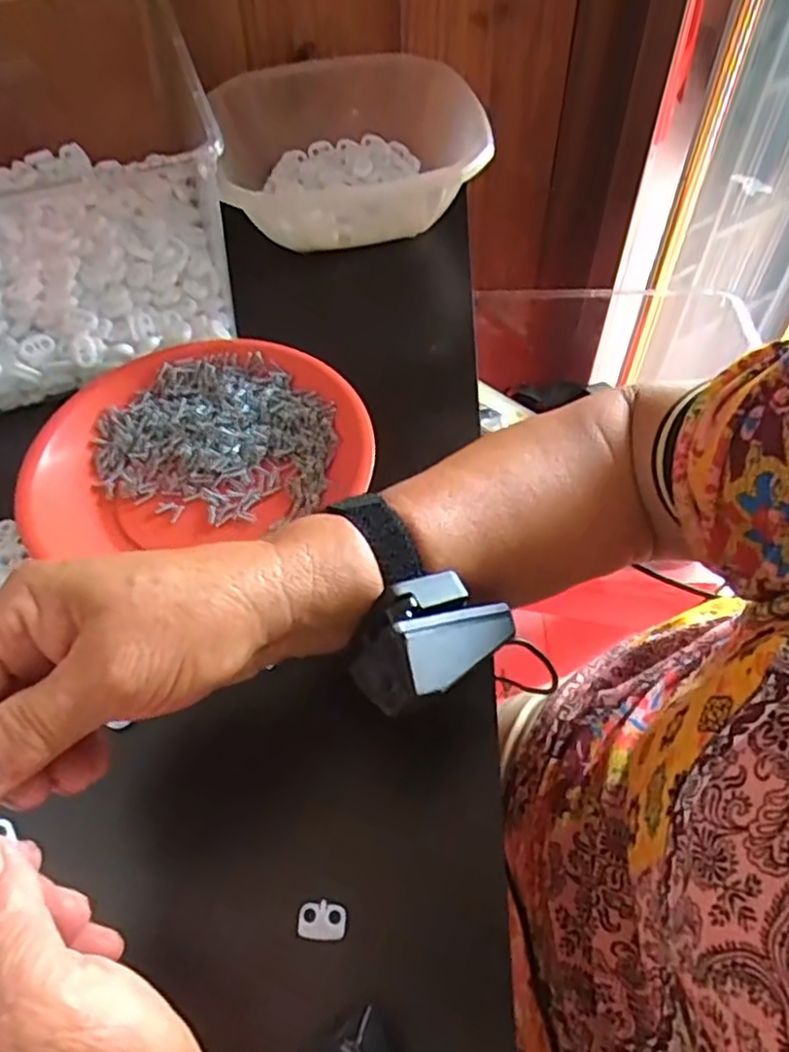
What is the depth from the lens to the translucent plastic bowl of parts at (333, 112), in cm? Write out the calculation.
Opposite edges: (222, 152), (493, 152)
Physical size across the line of sight ≈ 21.1 cm
Apparent size = 493 - 222 = 271 px
Focal length ≈ 680 px
Depth = focal length * physical size / apparent size = 680 * 21.1 / 271 = 52.9 cm
